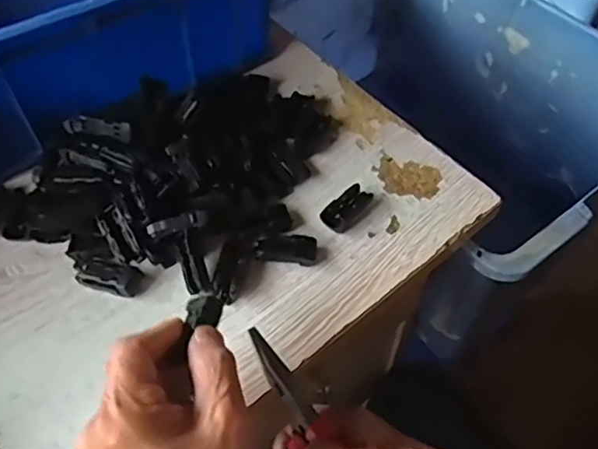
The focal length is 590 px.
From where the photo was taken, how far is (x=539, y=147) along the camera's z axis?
33.17 inches

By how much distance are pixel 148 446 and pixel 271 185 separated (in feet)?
0.81

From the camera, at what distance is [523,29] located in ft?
2.48

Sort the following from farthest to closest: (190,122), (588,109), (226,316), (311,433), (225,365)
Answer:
(588,109), (190,122), (226,316), (311,433), (225,365)

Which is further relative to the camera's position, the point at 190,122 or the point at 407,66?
the point at 407,66

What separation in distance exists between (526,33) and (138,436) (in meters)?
0.70

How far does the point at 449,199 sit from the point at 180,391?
27.2 centimetres

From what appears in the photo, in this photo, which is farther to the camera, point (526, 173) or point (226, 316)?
point (526, 173)

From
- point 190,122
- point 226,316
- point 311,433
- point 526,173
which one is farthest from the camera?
point 526,173

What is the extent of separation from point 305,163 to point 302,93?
3.53 inches

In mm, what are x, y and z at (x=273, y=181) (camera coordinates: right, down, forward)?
(-20, -36, 487)

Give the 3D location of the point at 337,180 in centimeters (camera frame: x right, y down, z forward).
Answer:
(3.4, -3.8, 50.0)

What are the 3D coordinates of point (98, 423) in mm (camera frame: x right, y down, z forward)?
(-94, 94, 290)

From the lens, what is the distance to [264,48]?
586 millimetres

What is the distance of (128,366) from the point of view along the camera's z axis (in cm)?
30.7

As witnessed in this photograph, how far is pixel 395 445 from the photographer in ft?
1.15

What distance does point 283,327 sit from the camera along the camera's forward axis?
1.398 feet

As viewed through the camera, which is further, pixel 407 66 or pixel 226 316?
pixel 407 66

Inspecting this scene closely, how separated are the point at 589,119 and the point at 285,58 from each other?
43.9 cm

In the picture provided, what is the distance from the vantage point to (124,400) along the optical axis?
0.964 ft

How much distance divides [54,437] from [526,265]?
378mm

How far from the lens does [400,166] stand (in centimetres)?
50.8

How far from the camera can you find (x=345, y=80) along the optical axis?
56.9 cm
